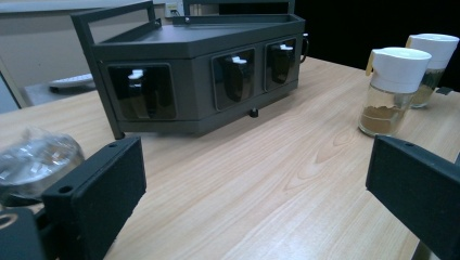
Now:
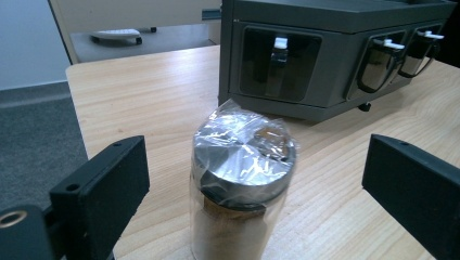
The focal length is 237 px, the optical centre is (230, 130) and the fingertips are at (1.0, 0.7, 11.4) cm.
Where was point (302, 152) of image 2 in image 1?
[180, 161]
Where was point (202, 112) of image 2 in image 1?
[103, 141]
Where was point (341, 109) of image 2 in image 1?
[222, 119]
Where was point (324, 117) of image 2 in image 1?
[205, 128]
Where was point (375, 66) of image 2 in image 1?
[235, 79]
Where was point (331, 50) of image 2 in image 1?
[181, 73]
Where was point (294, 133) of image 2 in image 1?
[179, 147]
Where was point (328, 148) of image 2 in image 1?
[206, 155]
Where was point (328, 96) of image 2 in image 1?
[196, 110]
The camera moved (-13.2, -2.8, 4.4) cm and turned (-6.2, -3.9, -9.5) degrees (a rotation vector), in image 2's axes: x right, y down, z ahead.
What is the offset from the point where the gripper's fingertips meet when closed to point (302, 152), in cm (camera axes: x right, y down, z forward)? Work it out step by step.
Same point in image 1: (180, 161)
Lens distortion: small
Corrected for the turn = (180, 161) rotated by (6.2, 3.9, 9.5) degrees = (195, 128)
Shift in x = 195 − 302 = -107 px
Pixels from centre = 195 − 230 = -35 px
Depth = (focal length × move right − pixels from centre × move ahead) ÷ shift = (237 × (-13.2) − (-35) × 4.4) ÷ (-107) = (-3128.4 − (-154)) ÷ (-107) = -2974.4 ÷ (-107) = 27.8 cm
Right of the camera = (x − centre x) × depth ÷ focal length = (302 − 230) × 27.8 ÷ 237 = 8.4 cm
Down from the camera = (y − centre y) × depth ÷ focal length = (152 − 130) × 27.8 ÷ 237 = 2.6 cm
Offset = (right, down, depth) − fingertips = (8.4, 2.6, 27.8) − (1.0, 0.7, 11.4) = (7.4, 1.9, 16.4) cm
Between the fingers? no
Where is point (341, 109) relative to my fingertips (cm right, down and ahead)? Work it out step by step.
Same point in image 1: (222, 119)
Lens distortion: small
Corrected for the turn = (222, 119) rotated by (6.2, 3.9, 9.5) degrees = (242, 93)
Shift in x = 242 − 341 = -99 px
Pixels from centre = 242 − 230 = 12 px
Depth = (focal length × move right − pixels from centre × move ahead) ÷ shift = (237 × (-13.2) − 12 × 4.4) ÷ (-99) = (-3128.4 − 52.8) ÷ (-99) = -3181.2 ÷ (-99) = 32.1 cm
Right of the camera ≈ 15.2 cm
Down from the camera ≈ -2.8 cm
Offset = (right, down, depth) − fingertips = (15.2, -2.8, 32.1) − (1.0, 0.7, 11.4) = (14.2, -3.5, 20.7) cm
Between the fingers? no
